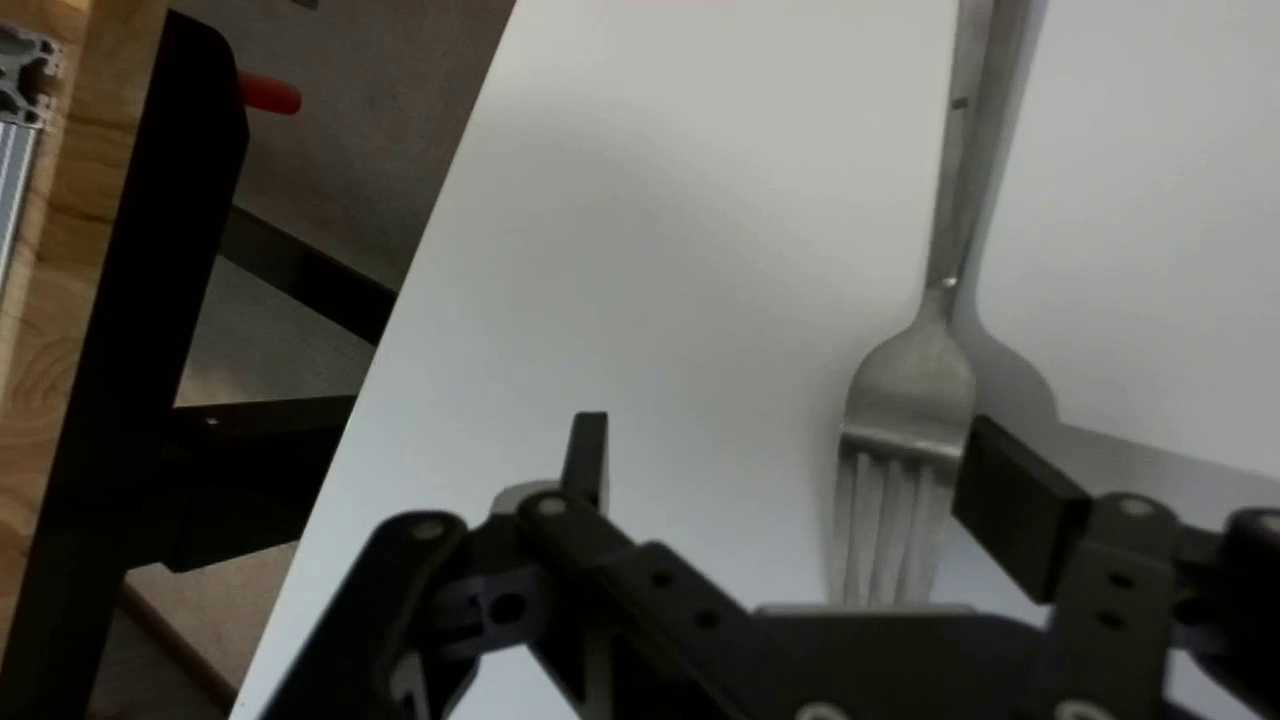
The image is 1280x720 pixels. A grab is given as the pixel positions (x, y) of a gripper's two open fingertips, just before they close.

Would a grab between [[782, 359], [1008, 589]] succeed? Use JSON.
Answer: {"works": false, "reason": "slips"}

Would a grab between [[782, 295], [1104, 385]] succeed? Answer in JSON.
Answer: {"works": false, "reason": "slips"}

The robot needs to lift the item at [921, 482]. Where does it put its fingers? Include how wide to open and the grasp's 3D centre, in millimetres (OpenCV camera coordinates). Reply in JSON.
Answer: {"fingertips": [[793, 439], [1004, 483]], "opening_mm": 46, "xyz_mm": [56, 22, 167]}

